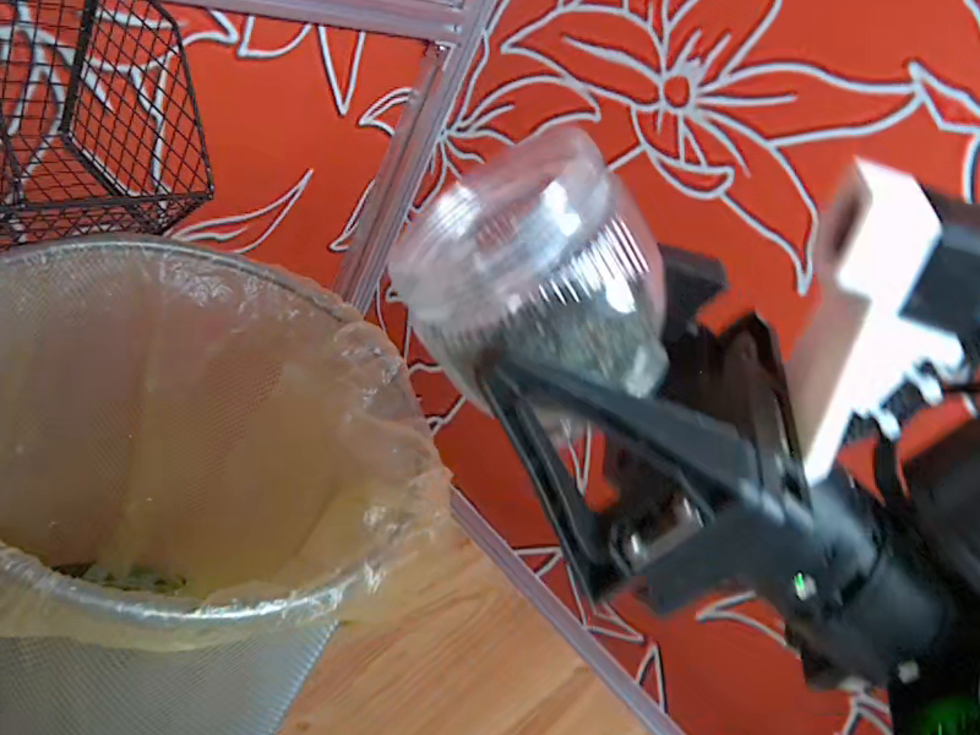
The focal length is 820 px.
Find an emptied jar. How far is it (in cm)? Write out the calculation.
Pixel: (523, 266)
Opposite edges: (432, 355), (647, 232)
Size in pixels = sqrt((647 - 432)^2 + (355 - 232)^2) = 248 px
Physical size ≈ 7.4 cm
Depth = focal length * physical size / size in pixels = 820 * 7.4 / 248 = 24.5 cm
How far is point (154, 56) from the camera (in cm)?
61.1
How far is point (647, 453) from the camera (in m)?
0.245
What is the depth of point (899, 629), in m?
0.285
